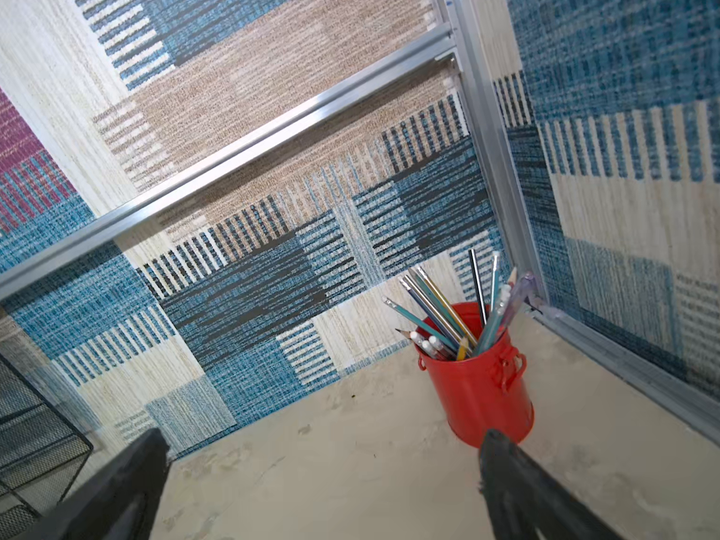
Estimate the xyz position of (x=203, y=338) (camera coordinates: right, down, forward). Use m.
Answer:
(-0.271, 0.110, 0.522)

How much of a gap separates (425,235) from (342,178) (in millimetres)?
162

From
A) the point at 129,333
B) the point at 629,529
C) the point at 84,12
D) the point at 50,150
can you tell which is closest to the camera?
the point at 629,529

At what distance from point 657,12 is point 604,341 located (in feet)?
1.16

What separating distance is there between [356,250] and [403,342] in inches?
7.09

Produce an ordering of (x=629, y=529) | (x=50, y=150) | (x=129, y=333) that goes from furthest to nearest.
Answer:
(x=129, y=333)
(x=50, y=150)
(x=629, y=529)

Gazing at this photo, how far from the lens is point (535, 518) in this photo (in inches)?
3.00

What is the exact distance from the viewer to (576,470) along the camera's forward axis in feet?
1.03

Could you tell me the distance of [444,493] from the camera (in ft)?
1.10

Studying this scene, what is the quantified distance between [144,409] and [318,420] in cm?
32.9

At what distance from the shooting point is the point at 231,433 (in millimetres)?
576

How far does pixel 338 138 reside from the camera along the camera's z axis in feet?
1.54

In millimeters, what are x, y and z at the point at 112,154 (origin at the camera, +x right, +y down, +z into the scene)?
(-352, -154, 412)

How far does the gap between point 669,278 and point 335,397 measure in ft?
1.39

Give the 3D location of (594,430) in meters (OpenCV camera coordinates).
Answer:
(0.223, 0.145, 0.338)

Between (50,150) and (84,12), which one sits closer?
(84,12)

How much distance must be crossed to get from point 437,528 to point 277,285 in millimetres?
360

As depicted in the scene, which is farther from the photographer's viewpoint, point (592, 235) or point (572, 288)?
point (572, 288)

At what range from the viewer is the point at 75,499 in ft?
0.20

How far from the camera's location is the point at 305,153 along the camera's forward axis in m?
0.47

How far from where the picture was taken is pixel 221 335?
52.6 cm

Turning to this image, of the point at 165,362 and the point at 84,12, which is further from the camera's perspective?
the point at 165,362

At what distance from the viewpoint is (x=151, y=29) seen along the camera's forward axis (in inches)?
14.94
